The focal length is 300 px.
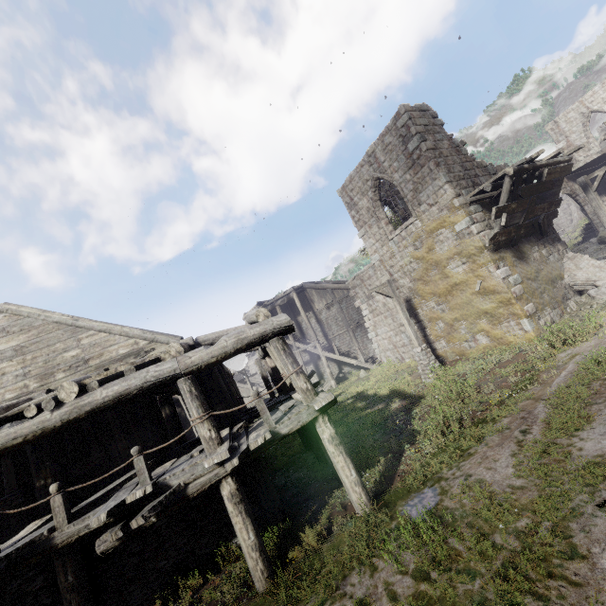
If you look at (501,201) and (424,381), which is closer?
(501,201)

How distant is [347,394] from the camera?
21.4 metres

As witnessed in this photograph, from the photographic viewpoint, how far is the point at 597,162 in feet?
81.0

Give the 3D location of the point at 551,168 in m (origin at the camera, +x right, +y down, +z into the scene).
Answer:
(10.25, -5.57, 12.50)

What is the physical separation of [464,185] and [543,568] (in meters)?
13.3

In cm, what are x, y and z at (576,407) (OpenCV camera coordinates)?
(582, 223, 646)

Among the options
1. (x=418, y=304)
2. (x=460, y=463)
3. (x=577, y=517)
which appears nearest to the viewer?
(x=577, y=517)

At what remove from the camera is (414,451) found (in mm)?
8820

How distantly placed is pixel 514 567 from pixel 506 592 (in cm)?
39

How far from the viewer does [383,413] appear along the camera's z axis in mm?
13680

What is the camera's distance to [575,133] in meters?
26.6

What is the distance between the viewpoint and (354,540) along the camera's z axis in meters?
5.71

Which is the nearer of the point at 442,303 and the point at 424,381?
the point at 424,381

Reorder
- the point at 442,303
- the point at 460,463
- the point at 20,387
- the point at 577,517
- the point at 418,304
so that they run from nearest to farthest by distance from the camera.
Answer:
the point at 577,517, the point at 460,463, the point at 20,387, the point at 442,303, the point at 418,304

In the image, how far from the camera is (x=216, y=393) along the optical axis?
8.98 m

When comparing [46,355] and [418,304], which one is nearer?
[46,355]

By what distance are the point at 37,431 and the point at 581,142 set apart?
39720 mm

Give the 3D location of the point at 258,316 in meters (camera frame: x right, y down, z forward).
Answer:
(-1.17, 0.36, 8.05)

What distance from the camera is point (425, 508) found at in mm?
5496

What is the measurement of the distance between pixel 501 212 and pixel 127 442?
14.8 meters

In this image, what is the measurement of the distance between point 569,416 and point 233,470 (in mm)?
6925

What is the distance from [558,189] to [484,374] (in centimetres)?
958

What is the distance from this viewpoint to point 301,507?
28.2 ft
